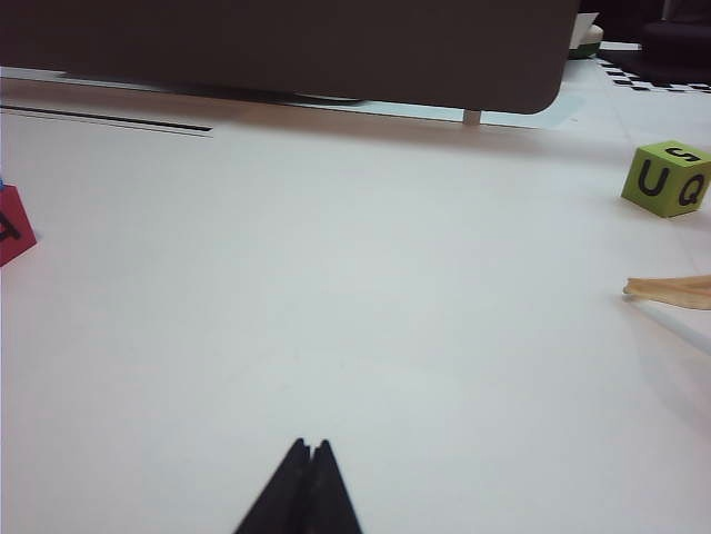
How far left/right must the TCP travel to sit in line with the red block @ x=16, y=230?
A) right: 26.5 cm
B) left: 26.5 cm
B)
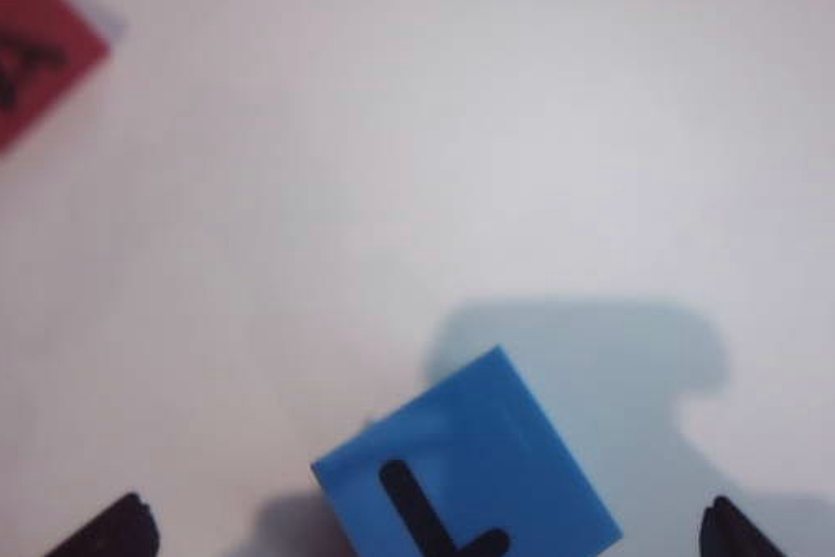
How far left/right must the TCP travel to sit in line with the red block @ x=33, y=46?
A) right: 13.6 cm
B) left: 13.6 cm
B)
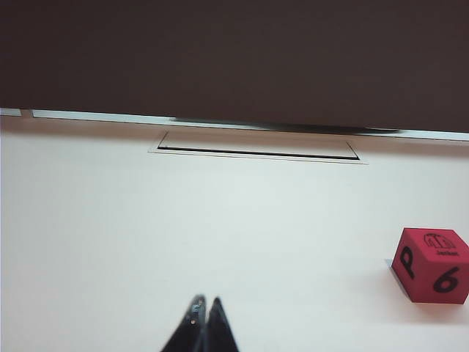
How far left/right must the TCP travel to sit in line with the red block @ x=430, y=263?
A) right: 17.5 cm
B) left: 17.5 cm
A)
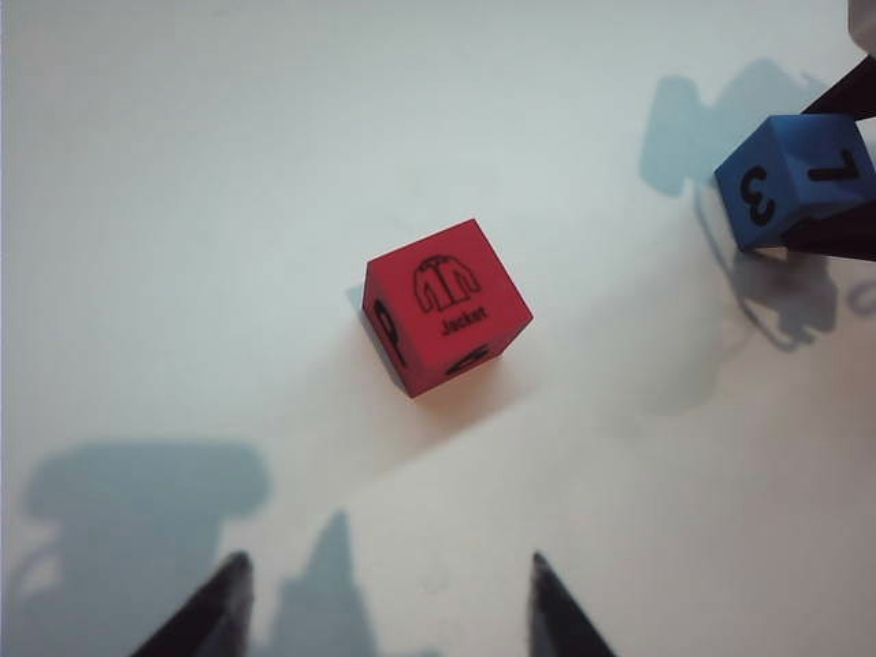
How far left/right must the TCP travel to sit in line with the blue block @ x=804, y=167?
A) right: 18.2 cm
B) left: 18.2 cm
A)
